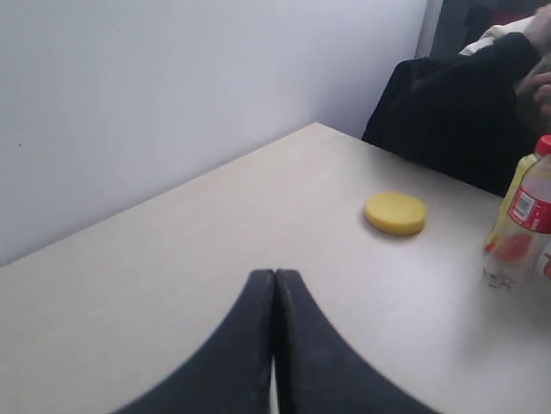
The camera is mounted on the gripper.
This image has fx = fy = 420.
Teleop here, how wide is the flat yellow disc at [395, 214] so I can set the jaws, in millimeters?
102 mm
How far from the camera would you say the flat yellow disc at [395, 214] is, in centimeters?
69.3 cm
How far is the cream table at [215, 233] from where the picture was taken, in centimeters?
67.2 cm
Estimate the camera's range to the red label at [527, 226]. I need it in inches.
20.5 in
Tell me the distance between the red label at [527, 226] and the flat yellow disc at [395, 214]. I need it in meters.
0.204 m
